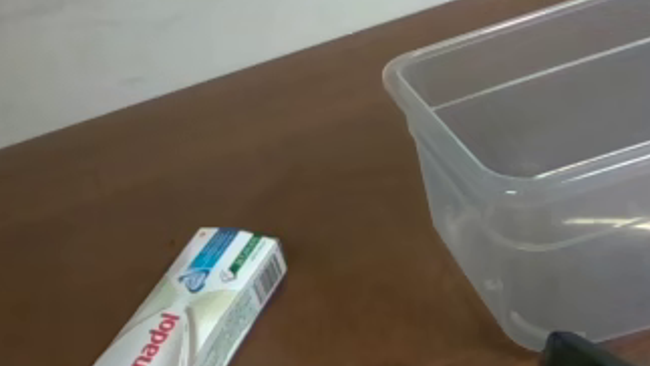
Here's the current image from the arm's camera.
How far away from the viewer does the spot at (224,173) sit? 470 mm.
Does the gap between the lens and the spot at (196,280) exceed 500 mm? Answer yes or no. No
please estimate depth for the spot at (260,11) Looks like 592 mm.
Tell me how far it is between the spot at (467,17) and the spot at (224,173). approx 277 mm
